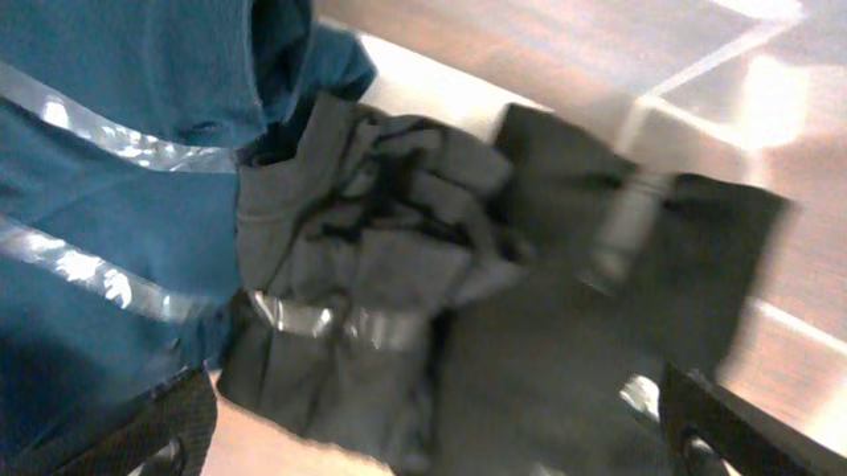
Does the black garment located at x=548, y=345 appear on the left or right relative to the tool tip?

Right!

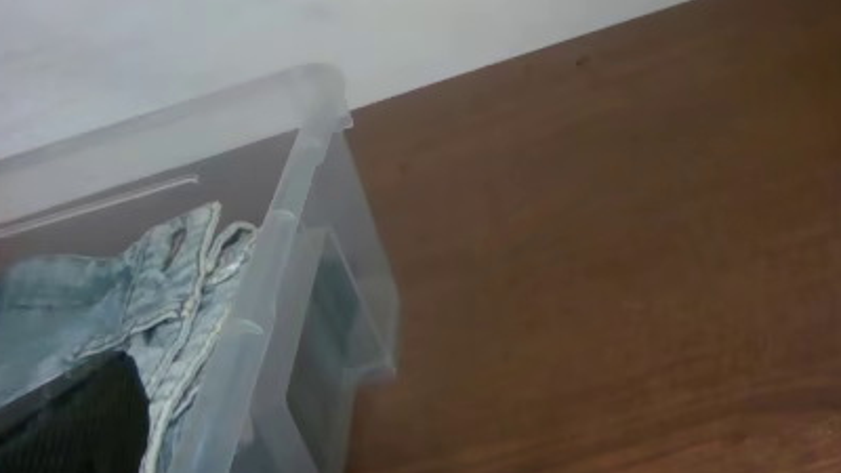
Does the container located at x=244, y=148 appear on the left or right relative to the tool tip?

Left!

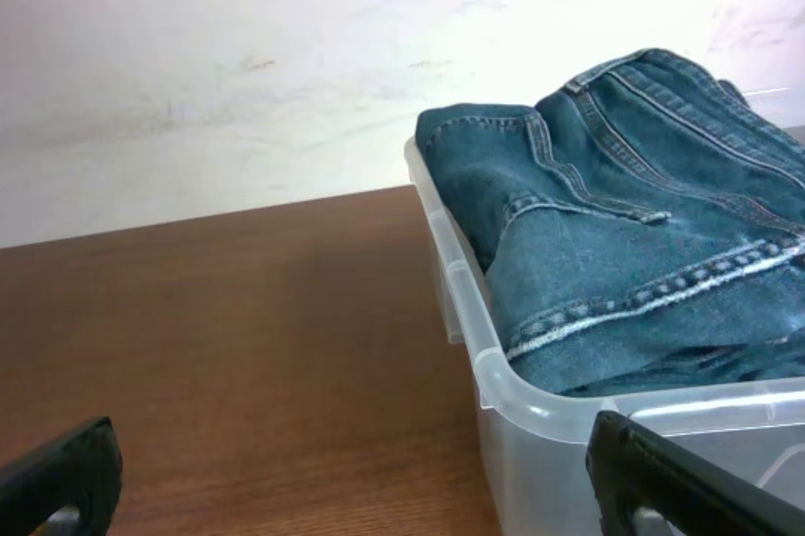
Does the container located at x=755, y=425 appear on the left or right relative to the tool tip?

Right!

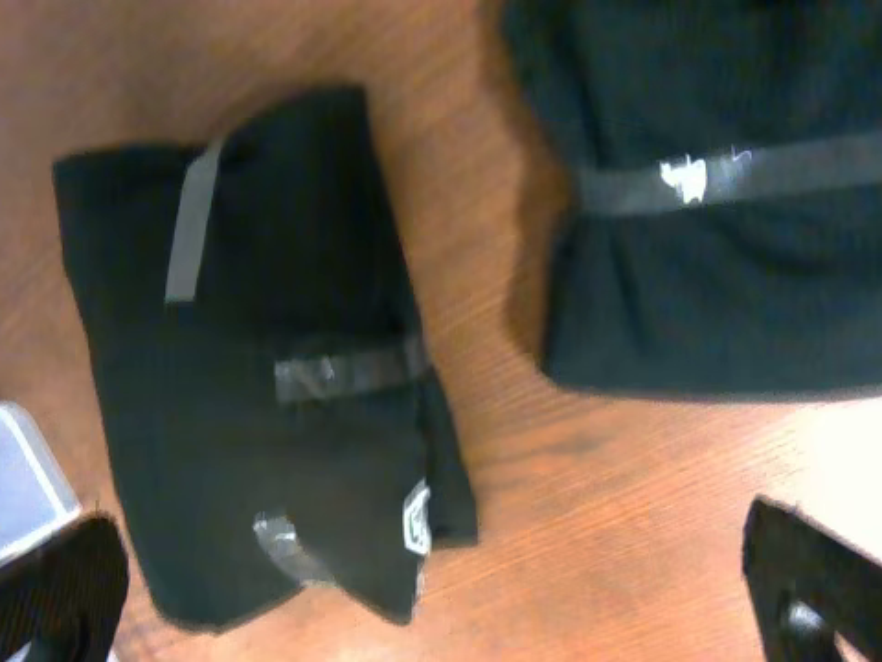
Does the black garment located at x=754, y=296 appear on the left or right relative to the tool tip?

Right!

